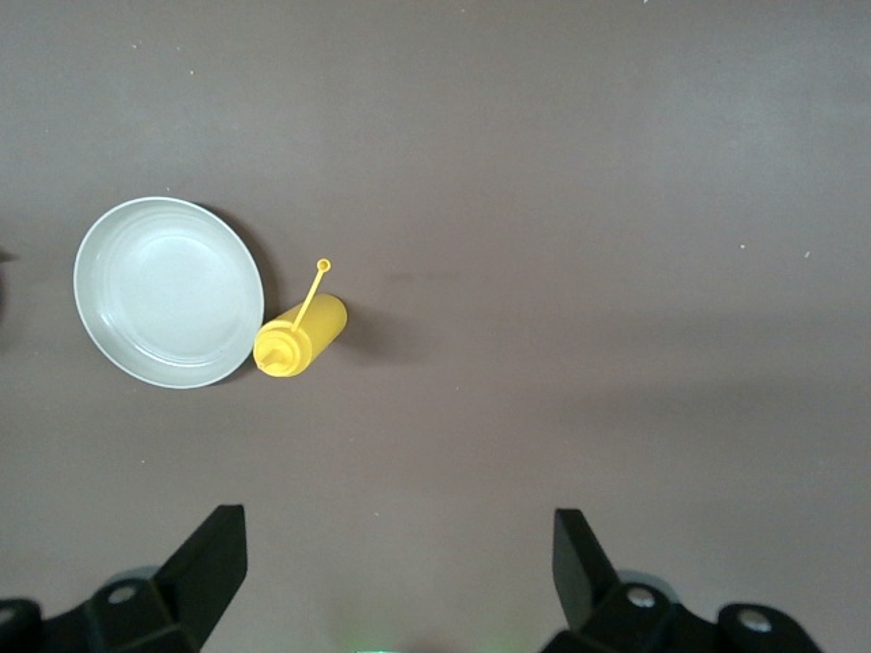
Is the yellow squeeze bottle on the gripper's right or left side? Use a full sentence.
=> Relative to the end effector, the yellow squeeze bottle falls on the left.
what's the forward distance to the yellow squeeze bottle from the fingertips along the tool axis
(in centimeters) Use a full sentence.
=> Depth-wise, along the approach, the yellow squeeze bottle lies in front of the fingers by 25.0 centimetres.
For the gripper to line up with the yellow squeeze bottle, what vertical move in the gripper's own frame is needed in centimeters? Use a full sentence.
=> In the gripper frame, the vertical correction needed to align with the yellow squeeze bottle is 2.3 centimetres up.
